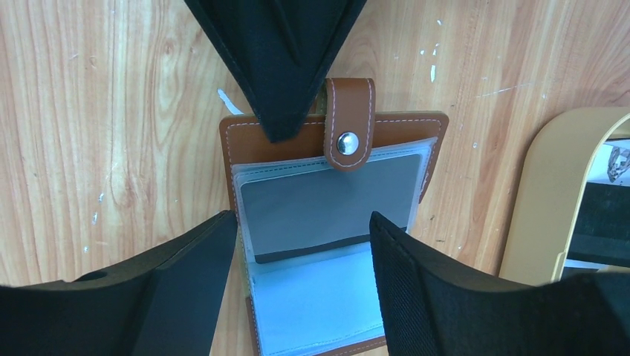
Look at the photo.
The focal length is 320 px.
> Is the separation between the card holder located at (307, 190) and the tool tip below 30 mm?
yep
